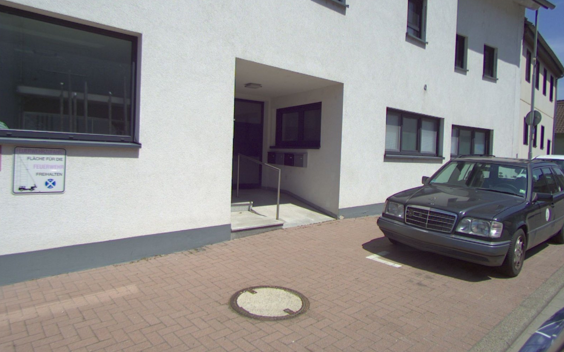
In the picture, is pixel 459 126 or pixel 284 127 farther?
pixel 459 126

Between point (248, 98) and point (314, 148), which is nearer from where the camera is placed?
point (314, 148)

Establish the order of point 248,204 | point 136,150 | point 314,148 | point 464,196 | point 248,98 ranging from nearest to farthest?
point 136,150 → point 464,196 → point 248,204 → point 314,148 → point 248,98

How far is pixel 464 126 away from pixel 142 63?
1126 centimetres

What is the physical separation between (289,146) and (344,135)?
1.77 meters

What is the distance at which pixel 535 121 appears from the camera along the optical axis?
17533mm

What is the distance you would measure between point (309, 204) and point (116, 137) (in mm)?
4612

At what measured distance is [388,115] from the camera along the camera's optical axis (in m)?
8.52

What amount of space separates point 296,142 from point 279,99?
1.19m

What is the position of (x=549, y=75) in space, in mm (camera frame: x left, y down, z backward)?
(-13936, -5078, -18856)

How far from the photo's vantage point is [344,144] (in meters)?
7.19

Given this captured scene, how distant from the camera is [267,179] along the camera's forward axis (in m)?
9.39

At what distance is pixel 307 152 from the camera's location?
315 inches

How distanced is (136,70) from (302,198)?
15.7 feet

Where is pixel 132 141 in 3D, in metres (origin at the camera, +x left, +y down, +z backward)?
(1.95, -0.43, -4.48)

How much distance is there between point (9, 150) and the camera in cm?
353

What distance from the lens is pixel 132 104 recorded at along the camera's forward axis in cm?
438

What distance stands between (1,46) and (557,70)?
25337 millimetres

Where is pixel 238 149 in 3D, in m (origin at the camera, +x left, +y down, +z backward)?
(1.14, -0.67, -9.05)

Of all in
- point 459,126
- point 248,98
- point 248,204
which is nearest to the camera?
point 248,204

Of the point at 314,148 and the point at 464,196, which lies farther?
the point at 314,148

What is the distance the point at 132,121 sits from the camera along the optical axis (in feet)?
14.8

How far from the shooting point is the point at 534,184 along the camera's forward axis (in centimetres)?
525
